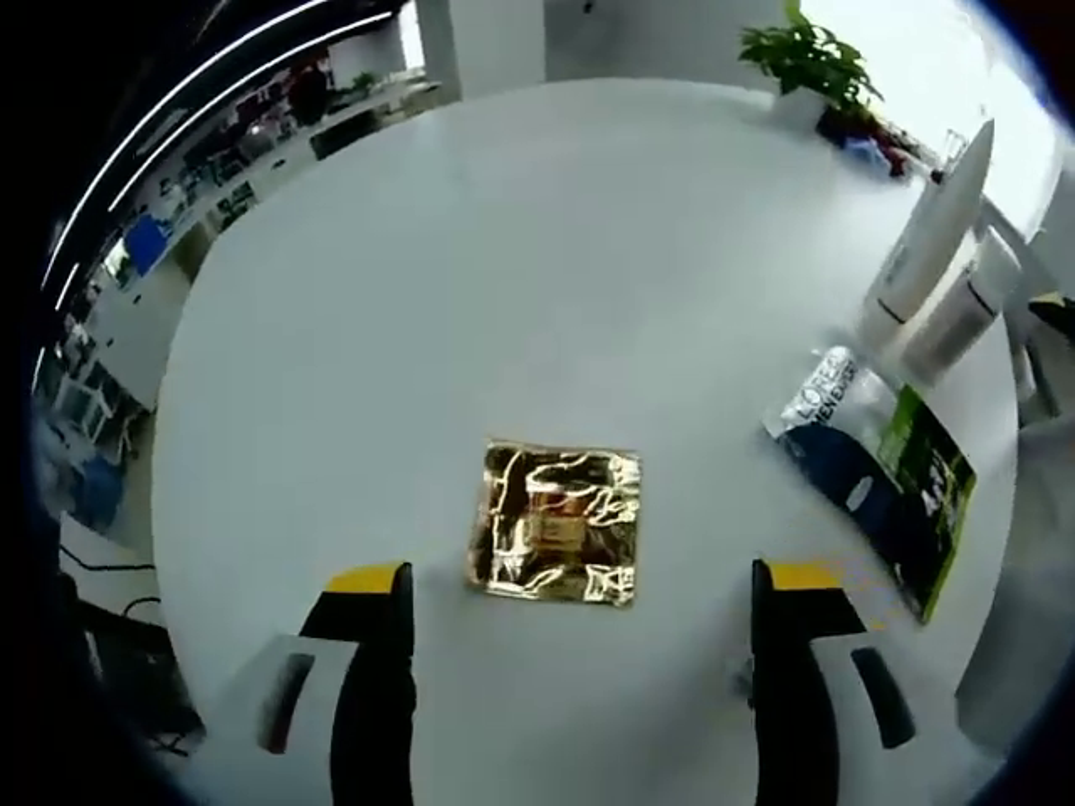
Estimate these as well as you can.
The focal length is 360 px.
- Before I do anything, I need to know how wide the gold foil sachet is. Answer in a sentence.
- To fit around the gold foil sachet, the fingers should spread 0.062m.
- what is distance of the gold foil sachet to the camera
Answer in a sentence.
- The camera sees the gold foil sachet at a depth of 0.137m.
